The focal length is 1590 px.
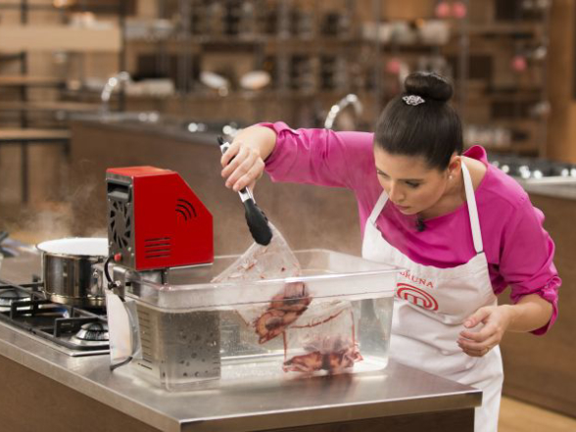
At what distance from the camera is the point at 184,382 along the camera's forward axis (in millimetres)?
2551

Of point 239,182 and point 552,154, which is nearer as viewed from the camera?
point 239,182

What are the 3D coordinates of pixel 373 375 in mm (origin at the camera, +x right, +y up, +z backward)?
(147, -273, -2729)

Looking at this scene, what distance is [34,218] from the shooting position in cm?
483

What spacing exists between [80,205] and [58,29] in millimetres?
7366

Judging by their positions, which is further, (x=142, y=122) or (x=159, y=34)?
(x=159, y=34)

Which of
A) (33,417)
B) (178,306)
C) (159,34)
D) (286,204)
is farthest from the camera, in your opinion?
(159,34)

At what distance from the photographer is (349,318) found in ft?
8.85

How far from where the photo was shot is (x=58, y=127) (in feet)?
43.4

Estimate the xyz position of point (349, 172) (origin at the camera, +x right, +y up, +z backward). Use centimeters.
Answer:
(13, 9, -335)

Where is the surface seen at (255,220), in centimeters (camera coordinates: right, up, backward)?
(-6, -1, -273)

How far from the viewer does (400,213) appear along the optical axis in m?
3.27

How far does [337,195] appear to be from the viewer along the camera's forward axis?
7.31m

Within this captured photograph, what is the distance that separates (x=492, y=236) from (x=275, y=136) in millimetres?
487

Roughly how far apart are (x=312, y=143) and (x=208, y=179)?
4.85 m

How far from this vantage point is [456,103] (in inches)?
565

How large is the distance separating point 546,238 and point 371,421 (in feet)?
2.55

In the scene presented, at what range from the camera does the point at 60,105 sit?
12614mm

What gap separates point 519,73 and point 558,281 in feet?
39.2

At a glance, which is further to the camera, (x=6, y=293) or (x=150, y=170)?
(x=6, y=293)

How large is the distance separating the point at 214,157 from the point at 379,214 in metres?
5.15

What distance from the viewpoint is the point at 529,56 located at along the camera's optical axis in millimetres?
14488

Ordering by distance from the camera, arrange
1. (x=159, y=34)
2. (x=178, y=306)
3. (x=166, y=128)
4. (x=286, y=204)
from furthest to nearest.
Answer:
(x=159, y=34), (x=166, y=128), (x=286, y=204), (x=178, y=306)
